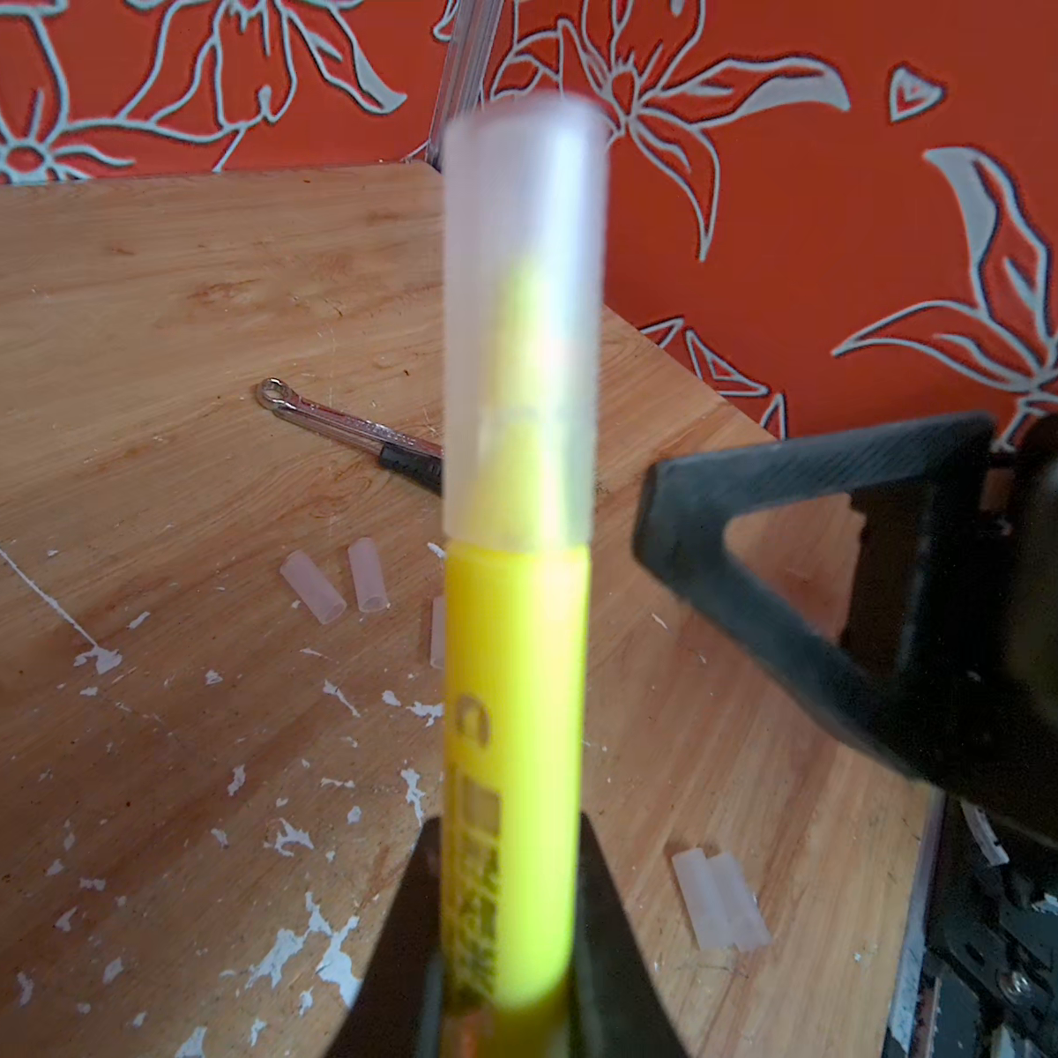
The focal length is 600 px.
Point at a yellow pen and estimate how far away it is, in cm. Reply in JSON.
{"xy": [522, 152], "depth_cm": 4.8}
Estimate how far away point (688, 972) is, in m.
0.255
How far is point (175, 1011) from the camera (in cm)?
19.6
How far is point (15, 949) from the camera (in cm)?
19.3
